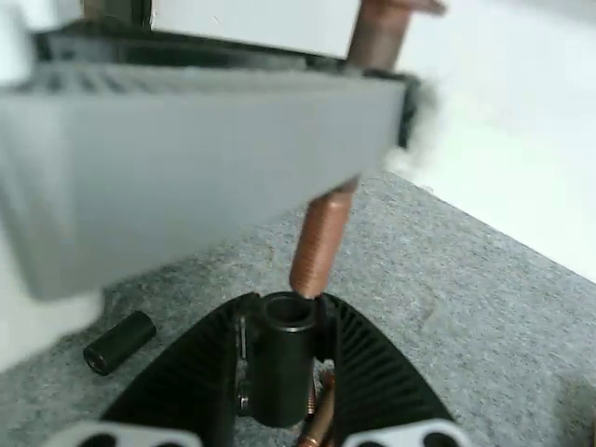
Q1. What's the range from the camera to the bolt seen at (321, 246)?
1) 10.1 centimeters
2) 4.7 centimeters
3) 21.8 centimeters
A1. 1

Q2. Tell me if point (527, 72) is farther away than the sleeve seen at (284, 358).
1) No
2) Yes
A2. 2

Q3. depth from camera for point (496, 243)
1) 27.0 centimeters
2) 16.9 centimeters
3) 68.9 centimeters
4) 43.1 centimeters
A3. 4

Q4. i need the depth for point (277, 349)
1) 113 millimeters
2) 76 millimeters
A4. 1

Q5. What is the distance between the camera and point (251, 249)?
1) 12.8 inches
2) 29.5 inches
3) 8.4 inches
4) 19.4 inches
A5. 1

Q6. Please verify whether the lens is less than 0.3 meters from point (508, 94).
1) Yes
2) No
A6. 2

